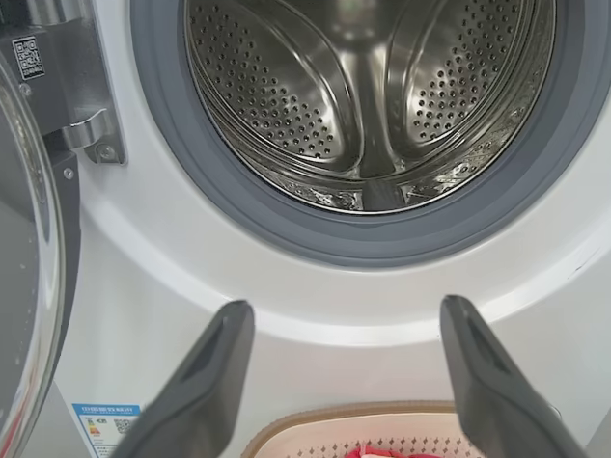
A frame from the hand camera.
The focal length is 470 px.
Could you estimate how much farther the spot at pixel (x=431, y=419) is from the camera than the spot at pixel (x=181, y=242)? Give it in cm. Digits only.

8.2

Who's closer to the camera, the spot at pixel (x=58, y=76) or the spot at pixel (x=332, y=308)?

spot at pixel (x=58, y=76)

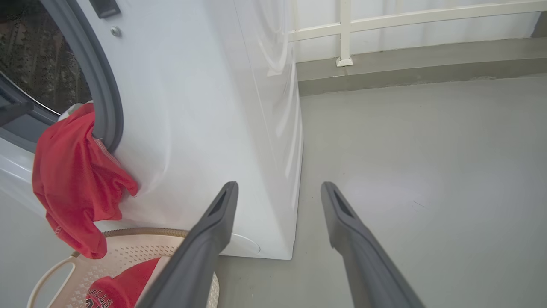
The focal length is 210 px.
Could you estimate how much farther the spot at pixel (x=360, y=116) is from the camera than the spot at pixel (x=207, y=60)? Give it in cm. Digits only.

64.9

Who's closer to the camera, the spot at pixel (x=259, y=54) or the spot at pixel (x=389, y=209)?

spot at pixel (x=259, y=54)

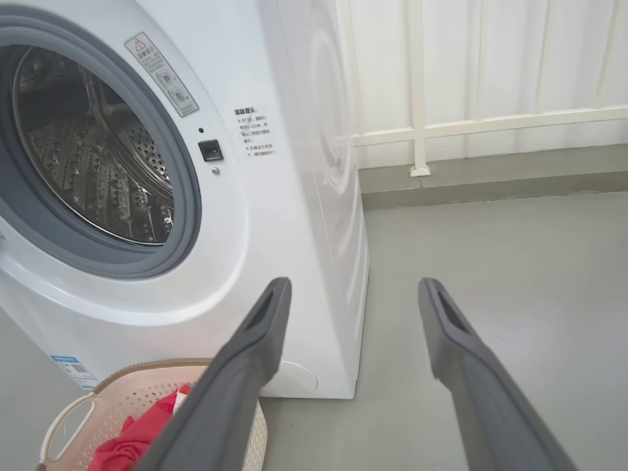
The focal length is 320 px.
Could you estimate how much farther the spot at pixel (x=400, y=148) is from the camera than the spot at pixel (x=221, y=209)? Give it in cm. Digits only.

92.7

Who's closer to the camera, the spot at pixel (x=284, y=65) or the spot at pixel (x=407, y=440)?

spot at pixel (x=284, y=65)

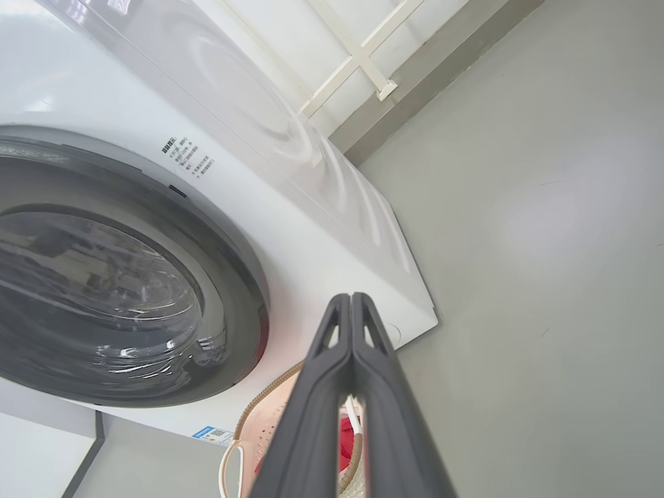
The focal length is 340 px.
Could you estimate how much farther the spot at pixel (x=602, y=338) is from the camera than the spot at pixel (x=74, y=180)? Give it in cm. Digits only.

7.4

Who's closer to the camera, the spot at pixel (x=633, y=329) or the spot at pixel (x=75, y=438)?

spot at pixel (x=633, y=329)

